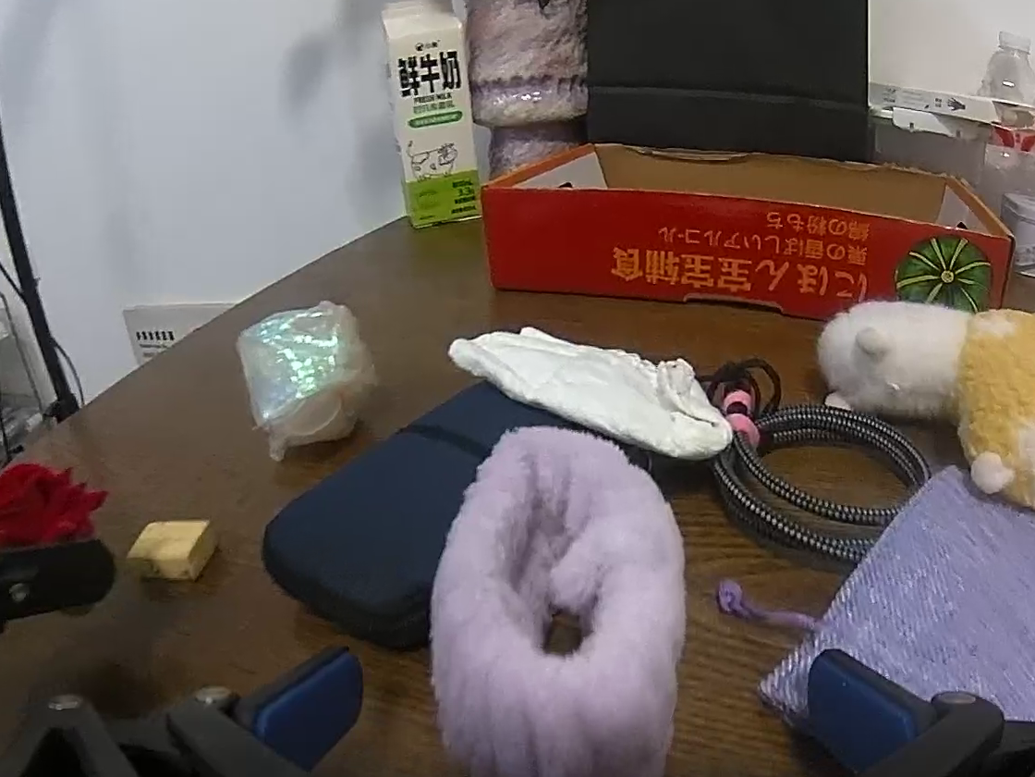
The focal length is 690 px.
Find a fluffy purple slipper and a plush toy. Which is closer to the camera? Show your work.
Fluffy purple slipper: pixel (563, 740), depth ≈ 11.5 cm
Plush toy: pixel (993, 373), depth ≈ 22.7 cm
Comparison: 11.5 < 22.7
Closer: fluffy purple slipper
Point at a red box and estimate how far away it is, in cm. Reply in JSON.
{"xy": [794, 235], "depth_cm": 35.4}
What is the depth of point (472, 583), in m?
0.137
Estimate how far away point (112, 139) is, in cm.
84.7
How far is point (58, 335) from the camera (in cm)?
116.4
